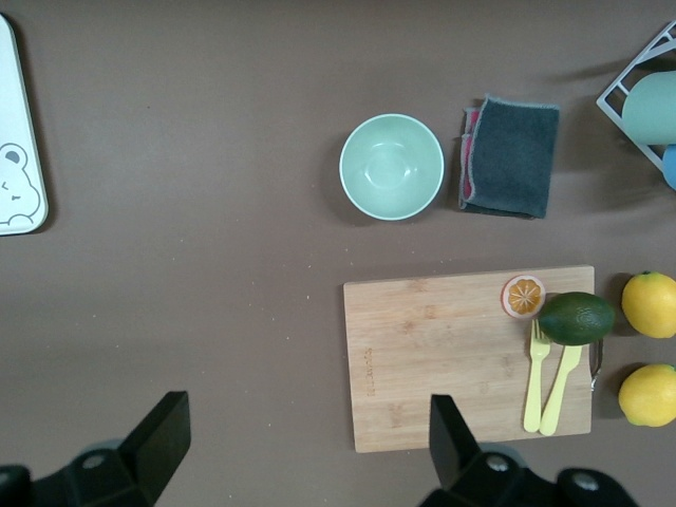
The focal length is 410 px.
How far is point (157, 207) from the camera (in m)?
0.523
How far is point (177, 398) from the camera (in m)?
0.141
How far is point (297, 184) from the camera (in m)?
0.522
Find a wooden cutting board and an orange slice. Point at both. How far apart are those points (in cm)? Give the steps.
Wooden cutting board: at (426, 337), depth ~ 54.1 cm
Orange slice: at (524, 290), depth ~ 53.0 cm
Offset across the image ~ 14.1 cm
Depth offset = 54.1 - 53.0 = 1.1 cm
Distance = sqrt(offset across the image**2 + depth offset**2) = sqrt(14.1**2 + 1.1**2) = 14.1 cm
